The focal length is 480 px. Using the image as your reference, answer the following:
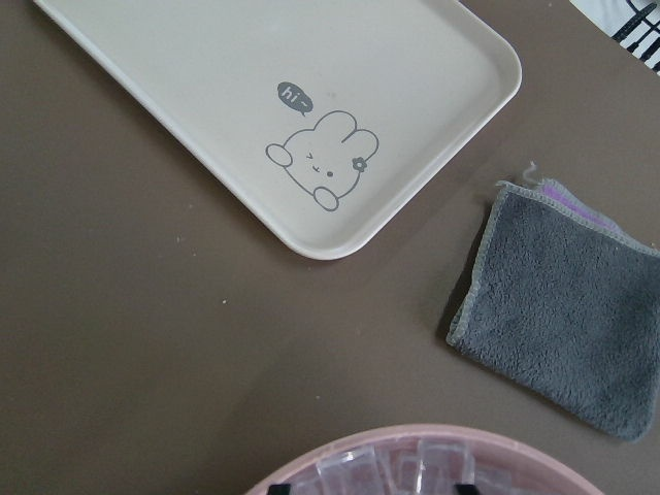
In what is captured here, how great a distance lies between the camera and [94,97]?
303mm

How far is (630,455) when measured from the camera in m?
0.274

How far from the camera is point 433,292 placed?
29.0cm

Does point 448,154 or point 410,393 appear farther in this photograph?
point 448,154

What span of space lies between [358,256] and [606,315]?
0.155 meters

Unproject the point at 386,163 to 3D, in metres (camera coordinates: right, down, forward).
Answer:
(0.036, -0.054, 0.312)

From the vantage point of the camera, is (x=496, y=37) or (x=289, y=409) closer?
(x=289, y=409)

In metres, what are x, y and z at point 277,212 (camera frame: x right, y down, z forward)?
(-0.033, -0.020, 0.292)

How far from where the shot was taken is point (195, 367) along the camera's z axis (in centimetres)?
26.0

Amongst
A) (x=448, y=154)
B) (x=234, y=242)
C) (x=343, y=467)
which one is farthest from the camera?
(x=448, y=154)

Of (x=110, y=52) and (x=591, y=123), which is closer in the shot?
(x=110, y=52)

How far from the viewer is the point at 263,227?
0.290 metres

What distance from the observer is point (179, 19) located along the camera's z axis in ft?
1.077

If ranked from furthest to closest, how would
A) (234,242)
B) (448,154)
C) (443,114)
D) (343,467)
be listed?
(443,114) > (448,154) > (234,242) > (343,467)

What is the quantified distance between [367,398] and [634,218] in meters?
0.221

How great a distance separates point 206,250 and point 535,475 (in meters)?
0.200

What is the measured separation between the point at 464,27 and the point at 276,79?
0.146 m

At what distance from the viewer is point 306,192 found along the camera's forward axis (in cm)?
29.9

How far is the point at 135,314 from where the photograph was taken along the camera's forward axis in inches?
10.42

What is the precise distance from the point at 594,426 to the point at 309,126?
0.248 metres

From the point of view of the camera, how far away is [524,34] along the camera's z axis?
362mm

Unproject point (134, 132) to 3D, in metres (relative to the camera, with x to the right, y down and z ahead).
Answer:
(-0.123, -0.071, 0.298)

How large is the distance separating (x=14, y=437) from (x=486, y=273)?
269 mm
